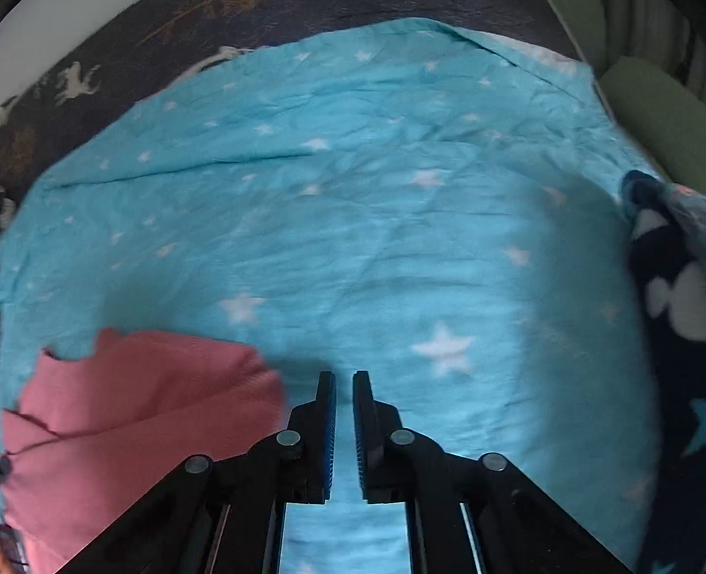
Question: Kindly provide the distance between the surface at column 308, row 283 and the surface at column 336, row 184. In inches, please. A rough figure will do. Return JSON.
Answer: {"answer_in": 4}

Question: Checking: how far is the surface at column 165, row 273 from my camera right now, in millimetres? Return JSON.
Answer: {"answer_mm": 199}

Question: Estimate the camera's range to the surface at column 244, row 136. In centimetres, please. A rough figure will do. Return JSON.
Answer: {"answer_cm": 35}

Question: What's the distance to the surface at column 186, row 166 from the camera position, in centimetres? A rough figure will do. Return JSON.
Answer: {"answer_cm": 36}

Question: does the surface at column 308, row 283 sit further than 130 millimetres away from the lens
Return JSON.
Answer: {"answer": true}

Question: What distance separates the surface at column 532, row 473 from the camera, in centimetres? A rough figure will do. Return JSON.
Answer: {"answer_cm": 10}

